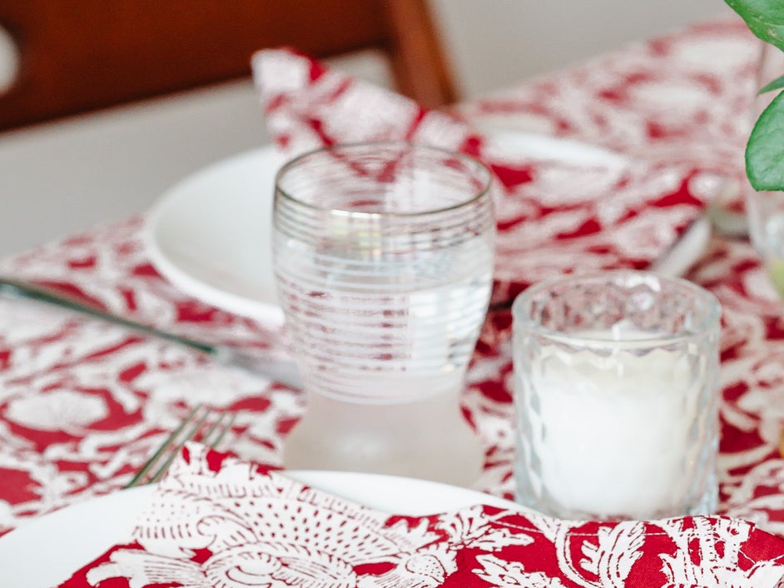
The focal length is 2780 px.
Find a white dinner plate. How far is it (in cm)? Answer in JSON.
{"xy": [240, 219], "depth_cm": 135.4}
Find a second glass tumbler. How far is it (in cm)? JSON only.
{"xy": [385, 306], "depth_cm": 108.1}
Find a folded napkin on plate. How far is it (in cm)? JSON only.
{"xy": [530, 186], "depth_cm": 137.2}
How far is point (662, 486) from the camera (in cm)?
105.3
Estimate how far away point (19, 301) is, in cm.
130.9
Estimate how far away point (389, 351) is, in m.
1.090
